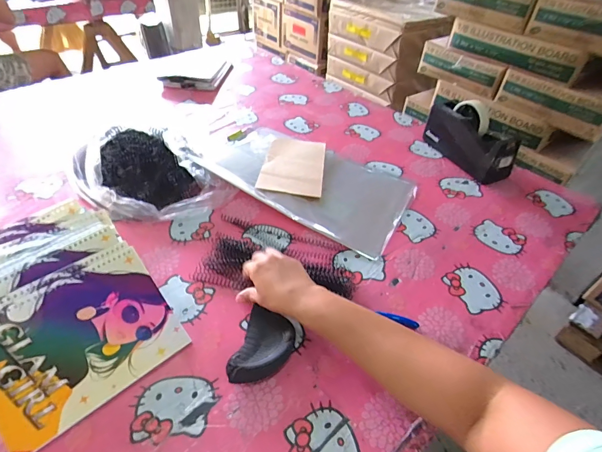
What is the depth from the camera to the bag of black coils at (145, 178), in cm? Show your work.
Opposite edges: (73, 184), (234, 188)
Actual span across the view ≈ 29.6 cm
Span in pixels = √((234 − 73)² + (188 − 184)²) = 161 px
Focal length ≈ 360 px
Distance = focal length × actual span ÷ span in pixels = 360 × 29.6 ÷ 161 = 66.2 cm
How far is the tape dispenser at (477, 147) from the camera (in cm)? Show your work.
Opposite edges: (432, 106), (513, 167)
Actual span across the view ≈ 22.0 cm
Span in pixels = √((513 − 432)² + (167 − 106)²) = 101 px
Distance = focal length × actual span ÷ span in pixels = 360 × 22.0 ÷ 101 = 78.4 cm
